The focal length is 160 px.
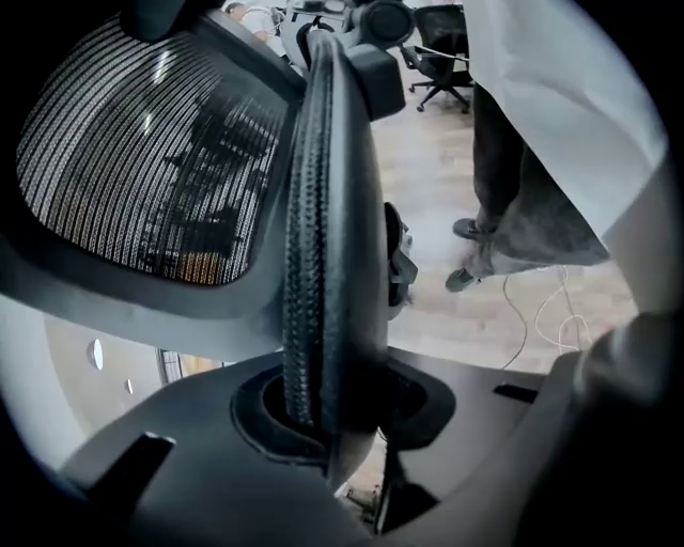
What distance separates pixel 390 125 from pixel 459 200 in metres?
0.950

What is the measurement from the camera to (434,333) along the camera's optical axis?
852mm

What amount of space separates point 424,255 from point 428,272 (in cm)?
10.8

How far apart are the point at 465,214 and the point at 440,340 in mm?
789

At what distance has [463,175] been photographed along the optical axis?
32.58 inches

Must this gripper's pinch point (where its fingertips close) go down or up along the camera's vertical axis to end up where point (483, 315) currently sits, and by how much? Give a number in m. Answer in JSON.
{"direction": "down", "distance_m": 0.208}

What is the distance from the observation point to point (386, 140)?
112.9 centimetres

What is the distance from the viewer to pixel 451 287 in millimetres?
810

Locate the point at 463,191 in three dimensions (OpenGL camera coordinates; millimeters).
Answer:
(797, 507, -829)

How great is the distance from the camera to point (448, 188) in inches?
34.58

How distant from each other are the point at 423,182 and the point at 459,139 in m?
0.497

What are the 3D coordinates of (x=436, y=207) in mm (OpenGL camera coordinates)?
(625, 404, -912)

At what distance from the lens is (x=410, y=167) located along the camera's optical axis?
1014mm

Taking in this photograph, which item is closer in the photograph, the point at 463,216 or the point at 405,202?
the point at 463,216

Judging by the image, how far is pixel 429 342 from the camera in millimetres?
862

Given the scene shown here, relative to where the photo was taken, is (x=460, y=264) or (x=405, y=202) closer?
(x=460, y=264)

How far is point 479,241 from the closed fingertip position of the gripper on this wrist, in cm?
106.7

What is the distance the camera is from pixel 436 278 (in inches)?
34.75

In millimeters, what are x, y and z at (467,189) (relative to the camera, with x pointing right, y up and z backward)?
(825, 521, -815)

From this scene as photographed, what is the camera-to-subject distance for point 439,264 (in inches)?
34.66

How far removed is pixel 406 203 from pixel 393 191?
0.456ft

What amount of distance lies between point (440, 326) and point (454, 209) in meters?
0.727

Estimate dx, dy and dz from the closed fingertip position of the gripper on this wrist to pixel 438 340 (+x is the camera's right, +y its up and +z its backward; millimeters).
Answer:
(587, -370, -725)

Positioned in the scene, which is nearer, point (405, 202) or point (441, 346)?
point (441, 346)
